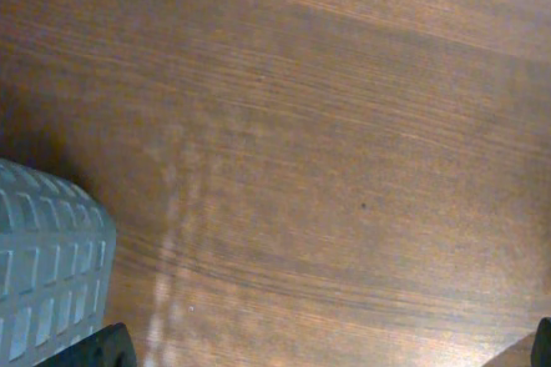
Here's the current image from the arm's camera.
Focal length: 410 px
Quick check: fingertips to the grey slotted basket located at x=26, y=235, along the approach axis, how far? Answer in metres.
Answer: About 0.122 m, forward only.
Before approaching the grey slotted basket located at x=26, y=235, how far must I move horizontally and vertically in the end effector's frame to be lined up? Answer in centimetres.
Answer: It's 17.3 cm to the left and 4.4 cm down.
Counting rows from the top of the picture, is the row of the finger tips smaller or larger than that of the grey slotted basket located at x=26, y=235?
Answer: The row number is larger for the finger tips.
